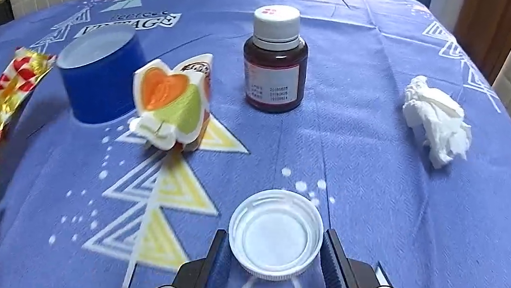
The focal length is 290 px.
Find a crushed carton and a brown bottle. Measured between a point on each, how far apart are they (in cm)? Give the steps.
Crushed carton: pixel (172, 103), depth ≈ 16.2 cm
Brown bottle: pixel (275, 63), depth ≈ 17.7 cm
Offset in the image plane ≈ 6.7 cm
Depth offset = 17.7 − 16.2 = 1.5 cm
Total distance = √(offset in the image plane² + depth offset²) = √(6.7² + 1.5²) = 6.9 cm
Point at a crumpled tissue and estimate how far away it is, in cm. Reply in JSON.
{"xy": [437, 122], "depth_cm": 16.1}
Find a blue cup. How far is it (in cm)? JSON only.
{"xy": [101, 79], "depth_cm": 18.1}
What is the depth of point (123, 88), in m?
0.19
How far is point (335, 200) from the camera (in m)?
0.16
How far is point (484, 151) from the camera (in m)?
0.19
